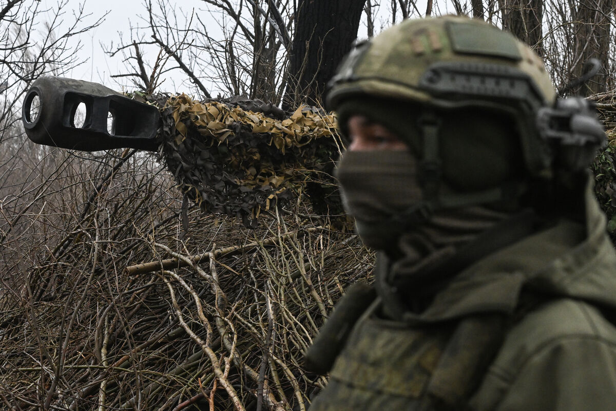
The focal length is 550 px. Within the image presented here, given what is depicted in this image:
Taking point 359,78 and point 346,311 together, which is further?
point 346,311

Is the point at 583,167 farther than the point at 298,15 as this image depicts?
No

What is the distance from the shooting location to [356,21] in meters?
6.85

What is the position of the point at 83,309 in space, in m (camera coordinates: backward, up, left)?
(-5.02, -0.94, 2.04)

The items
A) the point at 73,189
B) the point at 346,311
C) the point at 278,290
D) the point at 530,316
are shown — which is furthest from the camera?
the point at 73,189

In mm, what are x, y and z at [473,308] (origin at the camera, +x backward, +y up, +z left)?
(-1021, -190, -305)

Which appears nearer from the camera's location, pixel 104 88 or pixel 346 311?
pixel 346 311

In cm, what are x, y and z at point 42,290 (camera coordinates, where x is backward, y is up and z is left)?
(-557, -86, 268)

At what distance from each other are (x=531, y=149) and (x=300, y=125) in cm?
361

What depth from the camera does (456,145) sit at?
1.14m

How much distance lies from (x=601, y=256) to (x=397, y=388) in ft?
1.59

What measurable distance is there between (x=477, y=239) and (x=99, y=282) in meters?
3.97

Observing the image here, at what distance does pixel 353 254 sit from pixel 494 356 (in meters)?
3.81

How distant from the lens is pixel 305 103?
5258 millimetres

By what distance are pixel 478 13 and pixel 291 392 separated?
190 inches

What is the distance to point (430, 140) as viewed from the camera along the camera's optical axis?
1138 mm

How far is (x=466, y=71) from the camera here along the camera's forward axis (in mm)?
1116

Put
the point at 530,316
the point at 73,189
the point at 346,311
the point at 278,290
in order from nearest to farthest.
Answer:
1. the point at 530,316
2. the point at 346,311
3. the point at 278,290
4. the point at 73,189

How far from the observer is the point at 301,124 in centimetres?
468

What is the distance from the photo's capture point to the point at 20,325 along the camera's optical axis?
16.8ft

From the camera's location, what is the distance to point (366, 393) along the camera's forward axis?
1187 mm

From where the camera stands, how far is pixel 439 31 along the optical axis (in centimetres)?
118

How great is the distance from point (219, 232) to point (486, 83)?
4.97 meters
